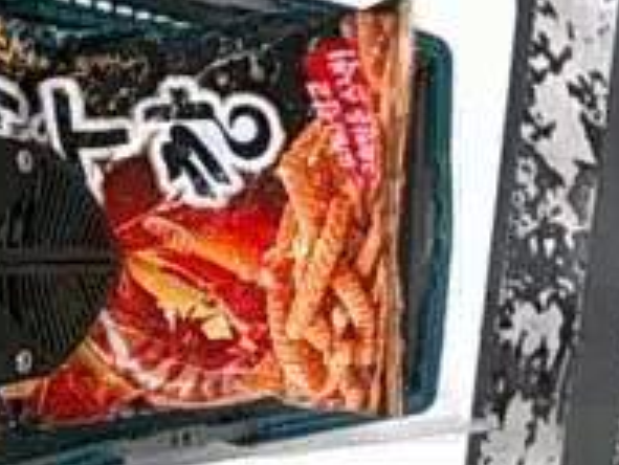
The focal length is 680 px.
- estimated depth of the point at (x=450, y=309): 61 centimeters
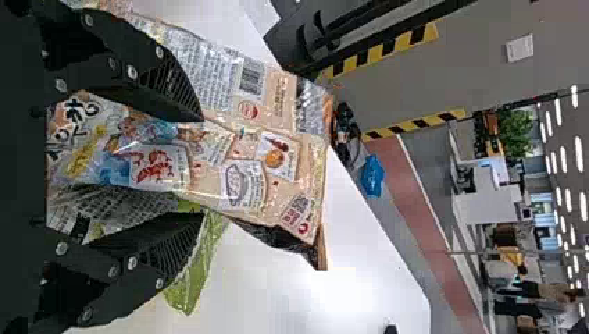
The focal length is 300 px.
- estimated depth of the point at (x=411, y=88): 212 centimeters
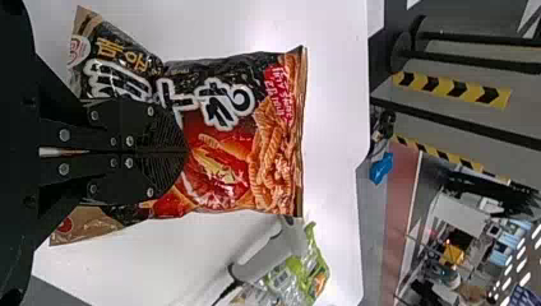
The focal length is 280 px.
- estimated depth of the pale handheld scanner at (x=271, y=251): 49 centimeters
